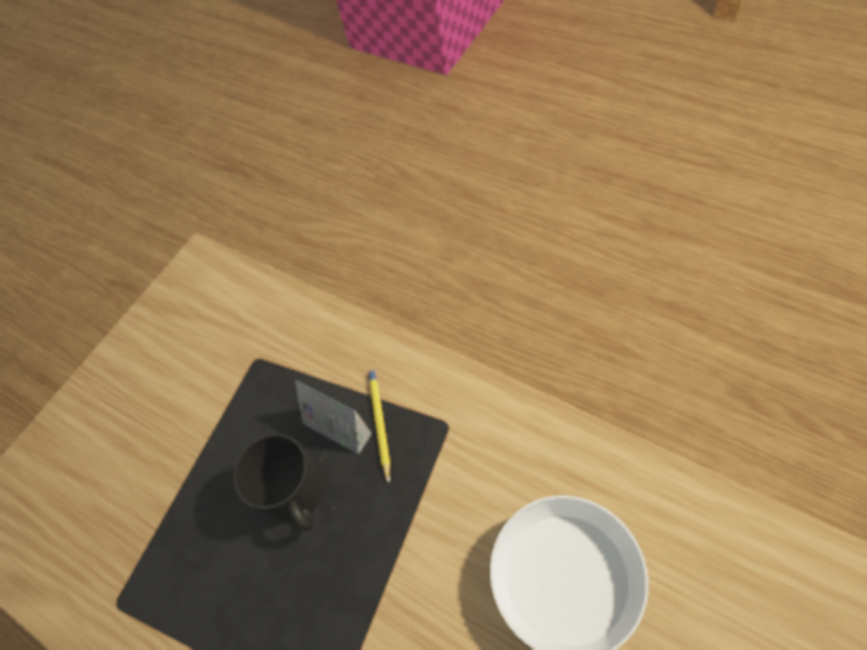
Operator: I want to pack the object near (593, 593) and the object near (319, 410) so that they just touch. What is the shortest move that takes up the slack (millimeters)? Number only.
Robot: 192
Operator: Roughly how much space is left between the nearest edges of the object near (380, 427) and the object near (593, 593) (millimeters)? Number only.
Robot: 144
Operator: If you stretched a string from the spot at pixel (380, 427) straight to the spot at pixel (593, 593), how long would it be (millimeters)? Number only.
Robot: 289
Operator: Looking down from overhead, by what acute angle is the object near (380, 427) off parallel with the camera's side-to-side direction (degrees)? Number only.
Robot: 79
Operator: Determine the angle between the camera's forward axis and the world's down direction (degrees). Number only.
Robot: 30
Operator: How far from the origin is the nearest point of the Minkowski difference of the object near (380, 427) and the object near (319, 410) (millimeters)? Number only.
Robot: 8
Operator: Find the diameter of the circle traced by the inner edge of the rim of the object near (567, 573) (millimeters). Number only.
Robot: 144
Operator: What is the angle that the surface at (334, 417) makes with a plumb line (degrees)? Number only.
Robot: 20
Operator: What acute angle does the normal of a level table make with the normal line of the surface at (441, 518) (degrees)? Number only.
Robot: 0
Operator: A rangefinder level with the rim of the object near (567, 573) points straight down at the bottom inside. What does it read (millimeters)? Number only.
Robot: 35
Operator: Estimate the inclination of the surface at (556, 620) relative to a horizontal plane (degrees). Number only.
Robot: 0
